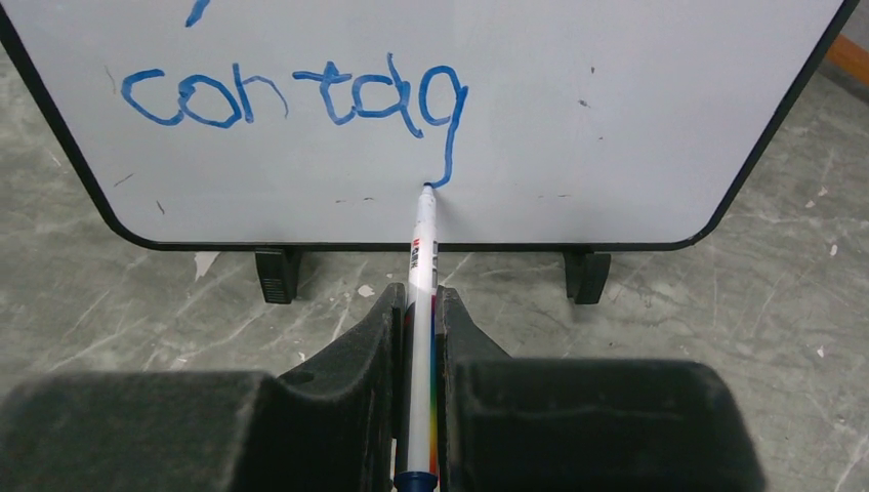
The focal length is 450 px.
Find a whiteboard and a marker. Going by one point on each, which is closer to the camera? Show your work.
Whiteboard: pixel (263, 118), depth ~ 17.6 cm
Marker: pixel (417, 438), depth ~ 10.3 cm
Compare the depths: 10.3 < 17.6
Answer: marker
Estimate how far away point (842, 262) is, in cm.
27.6
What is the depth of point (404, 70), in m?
0.17
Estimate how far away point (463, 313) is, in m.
0.12
